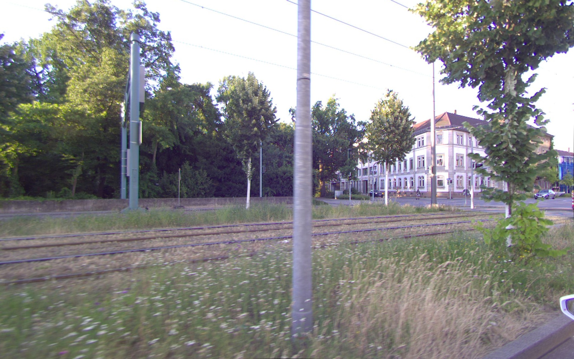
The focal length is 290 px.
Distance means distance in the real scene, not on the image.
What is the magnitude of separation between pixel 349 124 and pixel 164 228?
4759 centimetres

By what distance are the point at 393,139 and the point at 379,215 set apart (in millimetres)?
7207

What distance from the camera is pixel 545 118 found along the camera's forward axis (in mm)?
4565

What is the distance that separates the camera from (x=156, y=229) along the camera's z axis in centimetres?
888

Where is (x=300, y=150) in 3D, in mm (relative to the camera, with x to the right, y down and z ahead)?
(97, -272, 2654)

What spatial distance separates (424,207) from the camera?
17.5m

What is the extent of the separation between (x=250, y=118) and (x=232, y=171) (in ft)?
40.3

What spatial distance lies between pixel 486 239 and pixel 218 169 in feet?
75.7

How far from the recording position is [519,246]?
16.7ft

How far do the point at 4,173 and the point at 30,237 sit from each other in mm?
18161

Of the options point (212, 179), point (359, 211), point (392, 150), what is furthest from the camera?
point (212, 179)

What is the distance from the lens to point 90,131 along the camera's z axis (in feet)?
67.6

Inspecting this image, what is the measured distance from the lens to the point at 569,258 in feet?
17.3

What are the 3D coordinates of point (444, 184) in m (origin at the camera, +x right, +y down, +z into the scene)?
(28.10, 0.54, 53.17)

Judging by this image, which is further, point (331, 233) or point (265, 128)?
point (265, 128)

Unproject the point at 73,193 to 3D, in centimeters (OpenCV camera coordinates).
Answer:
(-1582, 80, 2156)

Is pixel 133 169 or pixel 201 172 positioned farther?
pixel 201 172

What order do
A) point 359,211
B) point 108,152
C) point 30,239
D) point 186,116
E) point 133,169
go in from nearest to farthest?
point 30,239, point 133,169, point 359,211, point 108,152, point 186,116

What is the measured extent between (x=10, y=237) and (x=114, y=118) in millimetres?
22632

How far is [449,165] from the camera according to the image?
5278cm

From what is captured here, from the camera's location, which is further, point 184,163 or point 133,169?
point 184,163

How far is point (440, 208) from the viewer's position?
17951 millimetres

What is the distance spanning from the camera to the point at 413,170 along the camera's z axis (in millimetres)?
59076
